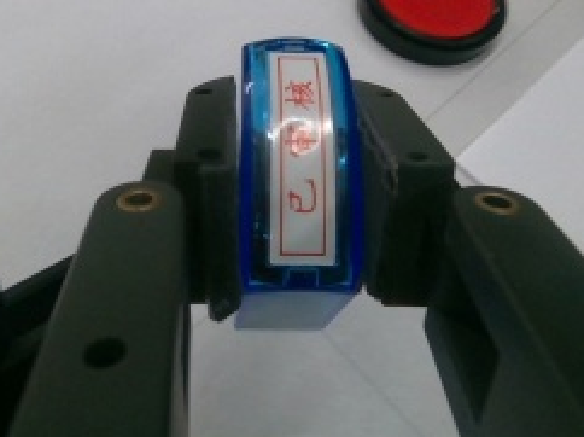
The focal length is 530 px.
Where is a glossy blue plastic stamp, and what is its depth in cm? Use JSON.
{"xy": [300, 196], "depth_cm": 9.6}
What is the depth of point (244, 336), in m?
0.18
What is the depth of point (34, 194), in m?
0.20
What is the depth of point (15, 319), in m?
0.07
